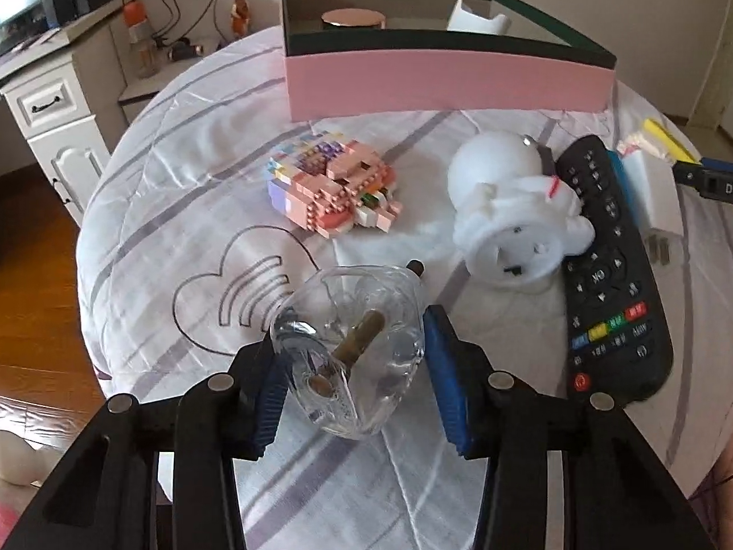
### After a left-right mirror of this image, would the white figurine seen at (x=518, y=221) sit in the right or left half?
left

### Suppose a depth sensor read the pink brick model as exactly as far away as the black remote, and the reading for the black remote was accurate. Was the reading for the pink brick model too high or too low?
too low

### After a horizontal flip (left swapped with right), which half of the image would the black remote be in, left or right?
left

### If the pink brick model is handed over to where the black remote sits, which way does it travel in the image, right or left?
right

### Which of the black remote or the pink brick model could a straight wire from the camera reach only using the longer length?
the pink brick model

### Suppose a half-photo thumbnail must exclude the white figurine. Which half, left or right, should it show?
left

